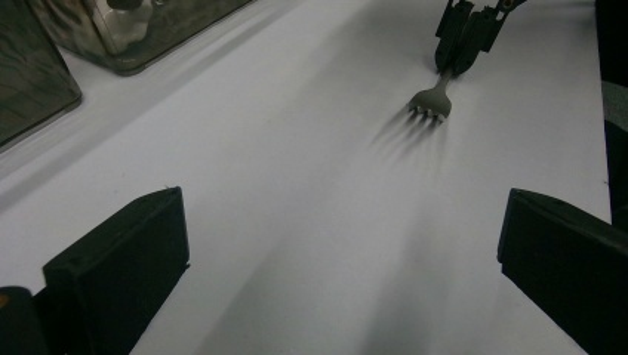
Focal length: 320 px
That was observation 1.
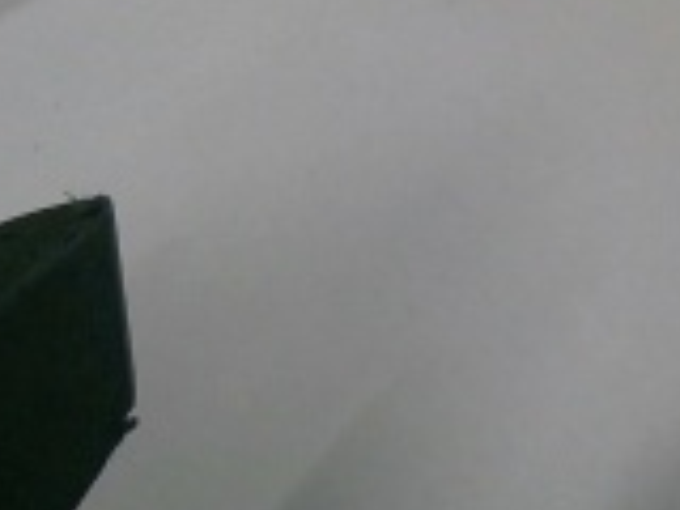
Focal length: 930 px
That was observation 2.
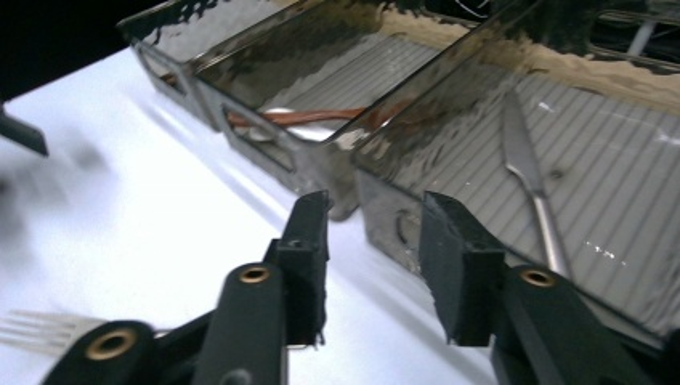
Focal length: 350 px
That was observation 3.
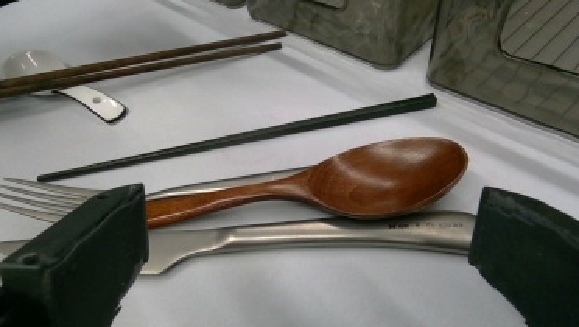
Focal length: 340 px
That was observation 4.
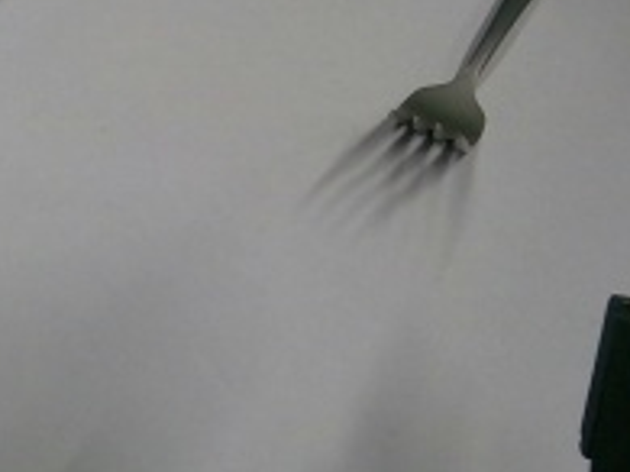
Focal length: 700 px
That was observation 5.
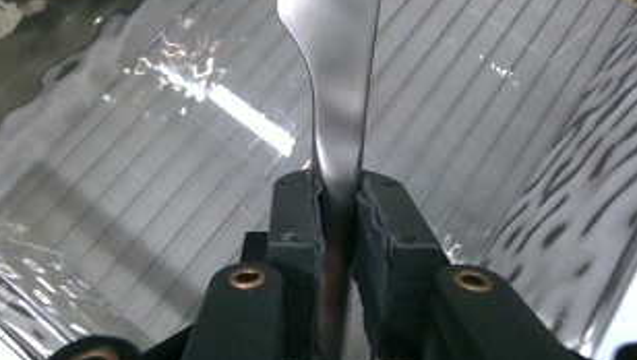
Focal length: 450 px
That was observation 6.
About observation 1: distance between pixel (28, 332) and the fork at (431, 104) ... 19.5 cm.
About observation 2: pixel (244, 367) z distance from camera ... 14.0 cm.
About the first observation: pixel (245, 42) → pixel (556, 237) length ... 21.6 cm.
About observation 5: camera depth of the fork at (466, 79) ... 23.2 cm.
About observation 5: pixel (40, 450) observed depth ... 12.2 cm.
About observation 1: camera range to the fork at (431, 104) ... 19.2 cm.
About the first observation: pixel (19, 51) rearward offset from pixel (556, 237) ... 7.5 cm.
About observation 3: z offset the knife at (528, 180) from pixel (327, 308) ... 3.9 cm.
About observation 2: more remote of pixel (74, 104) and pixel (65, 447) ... Pixel (74, 104).
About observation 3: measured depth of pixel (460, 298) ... 7.3 cm.
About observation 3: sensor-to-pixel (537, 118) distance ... 29.1 cm.
